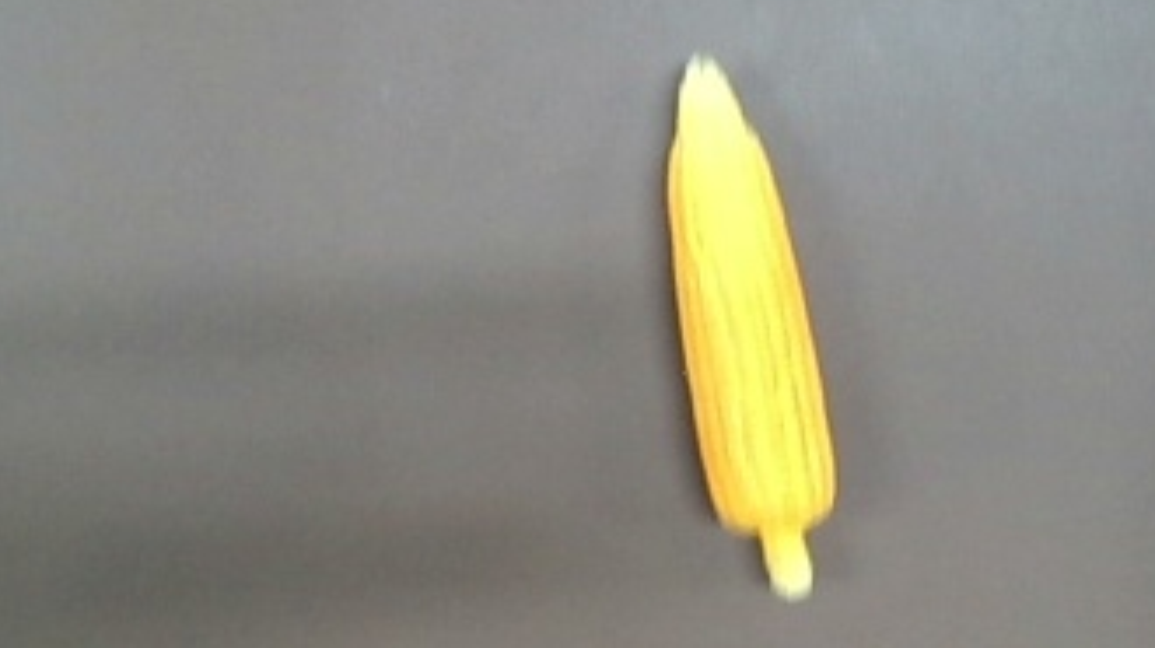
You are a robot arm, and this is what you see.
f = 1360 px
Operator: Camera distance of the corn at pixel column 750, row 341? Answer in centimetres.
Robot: about 49.4 cm
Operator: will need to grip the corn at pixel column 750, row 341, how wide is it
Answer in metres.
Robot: about 0.045 m
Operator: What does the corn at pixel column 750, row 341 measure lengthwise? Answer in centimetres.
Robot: about 21.1 cm
